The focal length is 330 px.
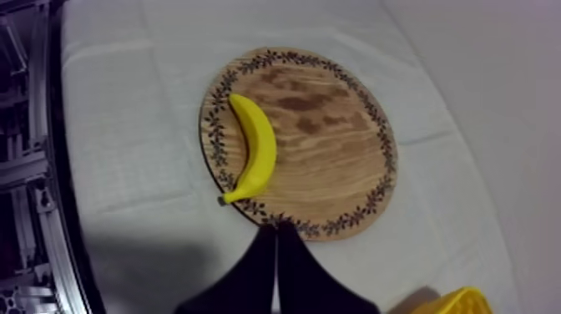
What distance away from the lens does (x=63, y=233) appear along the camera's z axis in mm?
289

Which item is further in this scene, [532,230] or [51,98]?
[532,230]

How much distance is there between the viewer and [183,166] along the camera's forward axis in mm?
374

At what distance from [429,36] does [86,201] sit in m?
0.692

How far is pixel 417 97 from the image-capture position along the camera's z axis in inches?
23.12

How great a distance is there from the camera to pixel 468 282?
480mm

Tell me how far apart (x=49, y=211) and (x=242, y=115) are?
0.871ft

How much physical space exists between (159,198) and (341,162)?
0.250m

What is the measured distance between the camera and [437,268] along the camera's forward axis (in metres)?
0.464

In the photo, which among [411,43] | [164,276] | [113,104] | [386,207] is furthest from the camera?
[411,43]

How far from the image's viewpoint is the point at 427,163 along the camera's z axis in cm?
53.2

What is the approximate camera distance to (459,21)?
1.837ft

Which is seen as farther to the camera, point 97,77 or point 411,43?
point 411,43

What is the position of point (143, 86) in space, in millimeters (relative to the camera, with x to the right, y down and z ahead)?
(-192, -95, 388)

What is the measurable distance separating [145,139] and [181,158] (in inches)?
2.00

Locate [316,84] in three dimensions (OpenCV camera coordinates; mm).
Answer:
(42, -115, 496)

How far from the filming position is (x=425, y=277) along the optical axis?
450 mm

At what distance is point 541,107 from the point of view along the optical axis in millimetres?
461

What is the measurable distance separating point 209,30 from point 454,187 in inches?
19.65

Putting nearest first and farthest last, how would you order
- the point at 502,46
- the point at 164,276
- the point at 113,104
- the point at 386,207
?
1. the point at 164,276
2. the point at 113,104
3. the point at 386,207
4. the point at 502,46

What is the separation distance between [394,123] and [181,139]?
0.348 m

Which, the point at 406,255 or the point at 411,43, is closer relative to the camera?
the point at 406,255

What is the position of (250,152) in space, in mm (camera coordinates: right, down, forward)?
(-47, -8, 393)
